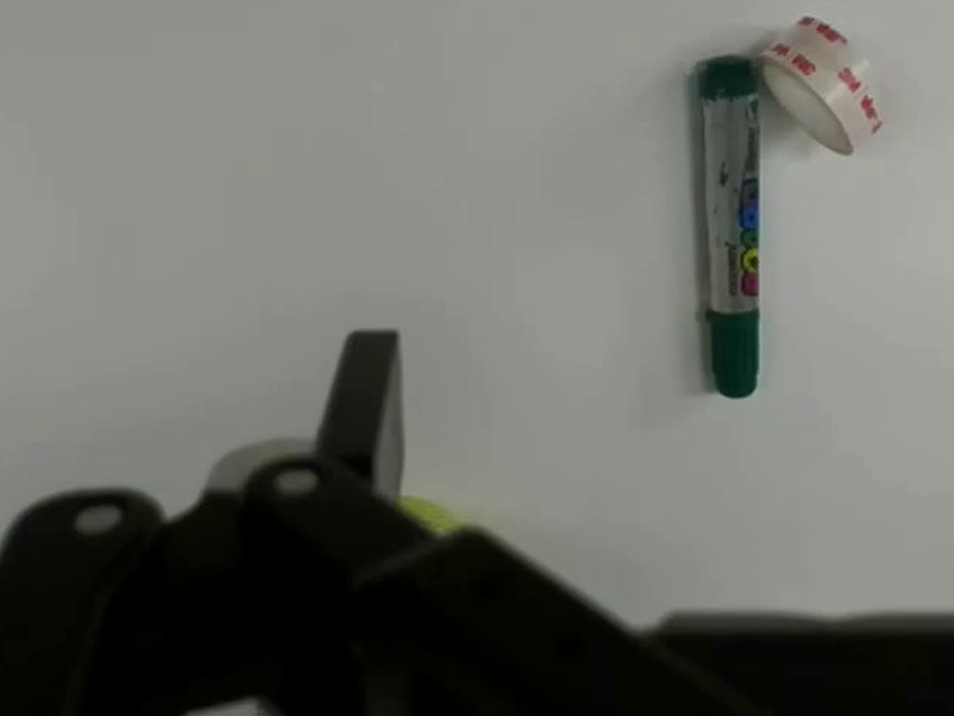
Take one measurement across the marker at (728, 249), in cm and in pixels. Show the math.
True size ~ 12.0 cm
Opposite edges: (727, 57), (729, 396)
Size in pixels = sqrt((729 - 727)**2 + (396 - 57)**2) = 339 px
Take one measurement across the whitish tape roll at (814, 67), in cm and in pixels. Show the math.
True size ~ 4.1 cm
Opposite edges: (782, 37), (870, 136)
Size in pixels = sqrt((870 - 782)**2 + (136 - 37)**2) = 132 px
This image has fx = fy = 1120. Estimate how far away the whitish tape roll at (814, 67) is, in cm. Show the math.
Distance = focal length * true size / size in pixels = 1120 * 4.1 / 132 = 34.8 cm
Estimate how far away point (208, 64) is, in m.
0.344
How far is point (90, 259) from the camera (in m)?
0.351
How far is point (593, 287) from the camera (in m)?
0.388
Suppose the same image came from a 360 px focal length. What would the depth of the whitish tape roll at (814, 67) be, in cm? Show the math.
Distance = focal length * true size / size in pixels = 360 * 4.1 / 132 = 11.2 cm
